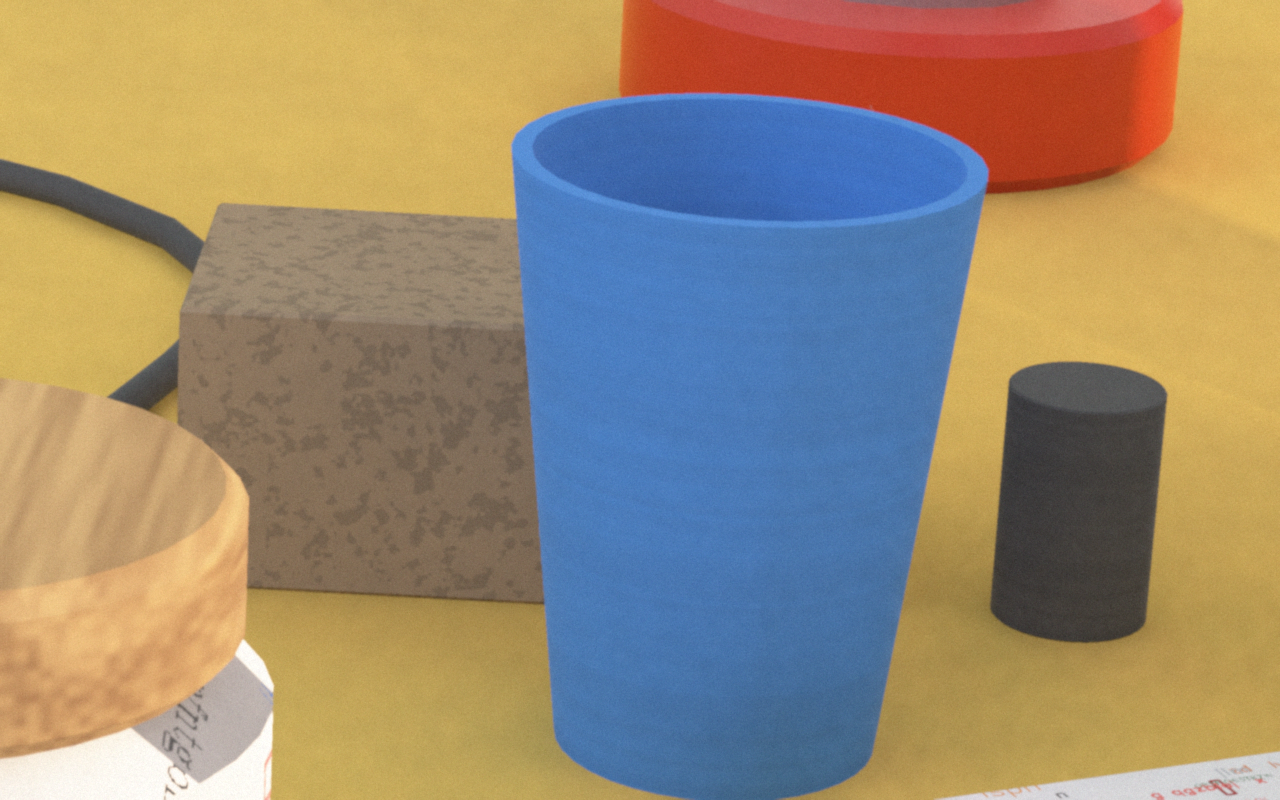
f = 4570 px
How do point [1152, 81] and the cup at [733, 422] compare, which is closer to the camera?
cup at [733, 422]

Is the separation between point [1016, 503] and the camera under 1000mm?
yes

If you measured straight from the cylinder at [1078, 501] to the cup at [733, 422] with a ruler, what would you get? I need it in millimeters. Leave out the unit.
102

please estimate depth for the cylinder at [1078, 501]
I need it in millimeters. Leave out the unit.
722

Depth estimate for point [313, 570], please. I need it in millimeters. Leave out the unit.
731

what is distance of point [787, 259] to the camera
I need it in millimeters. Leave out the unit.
627

